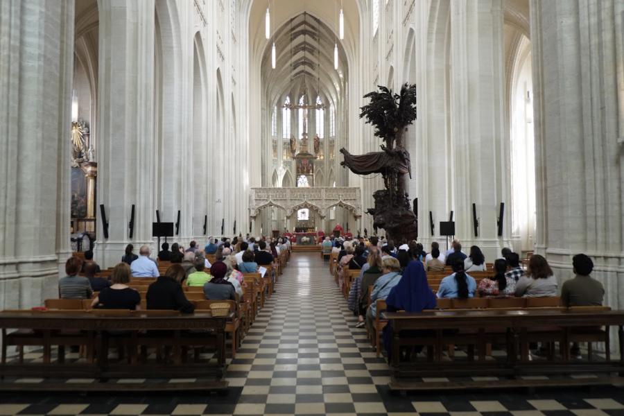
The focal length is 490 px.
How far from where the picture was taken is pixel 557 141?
7.46m

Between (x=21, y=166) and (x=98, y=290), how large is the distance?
2112 millimetres

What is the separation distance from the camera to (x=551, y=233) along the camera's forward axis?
7.68m

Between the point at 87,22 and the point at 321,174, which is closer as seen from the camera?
the point at 87,22

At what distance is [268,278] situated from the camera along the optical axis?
40.1 ft

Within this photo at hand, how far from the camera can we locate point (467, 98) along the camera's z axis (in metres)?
12.6

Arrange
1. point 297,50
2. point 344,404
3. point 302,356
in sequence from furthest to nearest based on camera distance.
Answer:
point 297,50 > point 302,356 > point 344,404

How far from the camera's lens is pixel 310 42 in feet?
165

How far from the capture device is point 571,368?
526 centimetres

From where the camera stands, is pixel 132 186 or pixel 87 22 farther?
pixel 87 22

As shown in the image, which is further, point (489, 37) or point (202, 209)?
point (202, 209)

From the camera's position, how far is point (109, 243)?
11.9 m

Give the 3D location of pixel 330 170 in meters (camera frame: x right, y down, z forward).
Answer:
(2.24, -4.60, 59.22)

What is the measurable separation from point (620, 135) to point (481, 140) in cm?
576

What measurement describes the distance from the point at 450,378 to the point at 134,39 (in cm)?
1114

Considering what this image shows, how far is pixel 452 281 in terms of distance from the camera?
638 centimetres

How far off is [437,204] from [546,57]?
888 cm

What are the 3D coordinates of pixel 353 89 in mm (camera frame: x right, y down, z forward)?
(3375, -9670, 39812)

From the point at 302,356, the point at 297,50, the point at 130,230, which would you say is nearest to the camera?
the point at 302,356

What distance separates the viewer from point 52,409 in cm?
452

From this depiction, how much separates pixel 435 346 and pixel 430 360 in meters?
0.30

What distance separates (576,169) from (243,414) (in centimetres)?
576

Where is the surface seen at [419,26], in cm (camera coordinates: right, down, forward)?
(378, -640, 1719)
